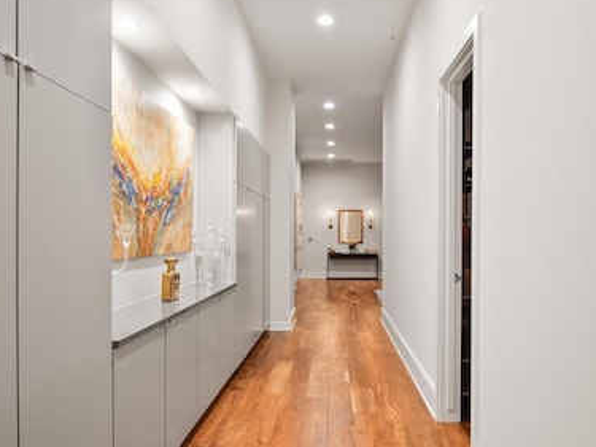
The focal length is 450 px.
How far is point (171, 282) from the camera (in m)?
2.59
